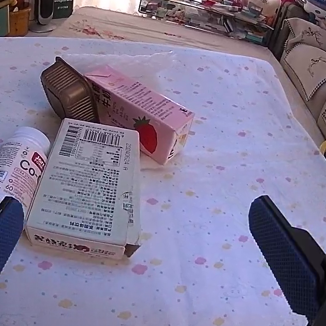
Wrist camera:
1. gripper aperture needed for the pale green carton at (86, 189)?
Roughly 3.1 in.
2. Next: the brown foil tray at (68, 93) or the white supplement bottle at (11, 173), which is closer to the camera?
The white supplement bottle.
